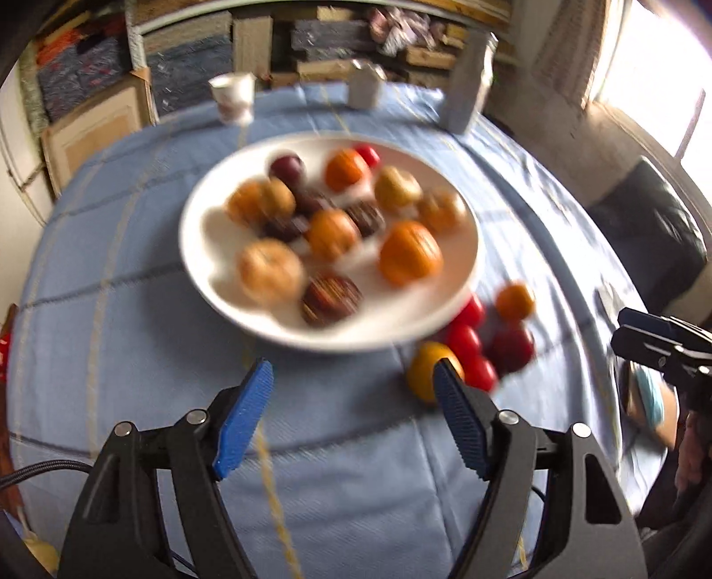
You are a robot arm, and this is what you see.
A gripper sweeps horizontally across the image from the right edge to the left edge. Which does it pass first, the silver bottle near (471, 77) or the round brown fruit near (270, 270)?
the silver bottle
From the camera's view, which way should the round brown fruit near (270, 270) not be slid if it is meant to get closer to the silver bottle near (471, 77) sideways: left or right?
left
